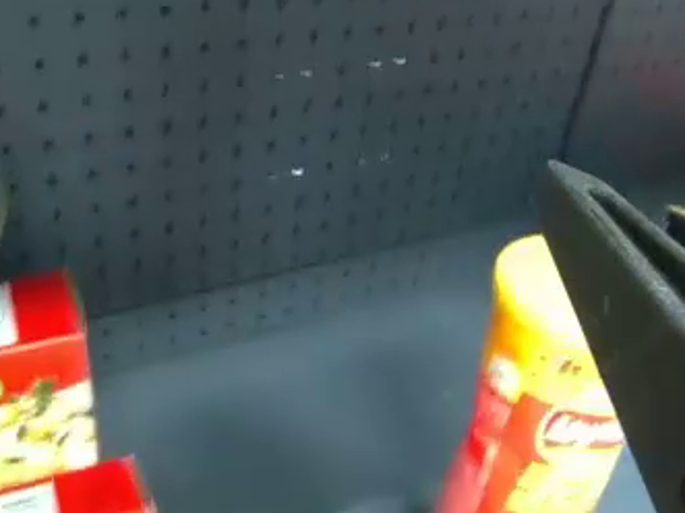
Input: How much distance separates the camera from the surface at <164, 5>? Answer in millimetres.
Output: It's roughly 443 mm from the lens.
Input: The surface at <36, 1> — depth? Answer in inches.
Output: 15.1 in or so.
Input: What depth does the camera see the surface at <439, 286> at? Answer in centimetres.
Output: Roughly 63.9 cm.
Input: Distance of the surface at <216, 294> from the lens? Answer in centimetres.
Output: The surface at <216, 294> sits about 54.8 cm away.
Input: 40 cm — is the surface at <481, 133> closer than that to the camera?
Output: no
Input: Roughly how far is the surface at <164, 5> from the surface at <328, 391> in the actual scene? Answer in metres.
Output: approx 0.300 m
